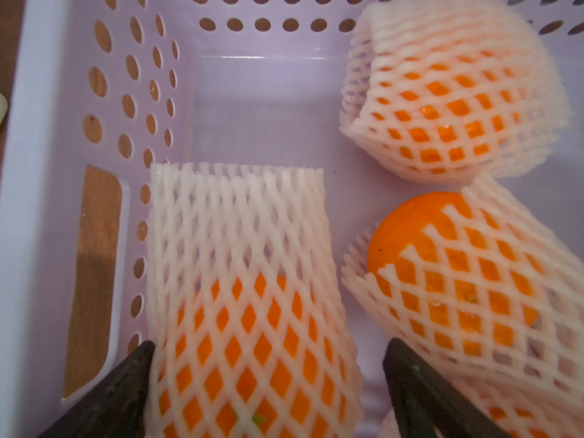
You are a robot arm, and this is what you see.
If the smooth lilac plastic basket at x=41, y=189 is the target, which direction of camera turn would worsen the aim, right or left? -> right
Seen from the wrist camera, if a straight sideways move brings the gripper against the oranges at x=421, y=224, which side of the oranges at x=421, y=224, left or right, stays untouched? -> right
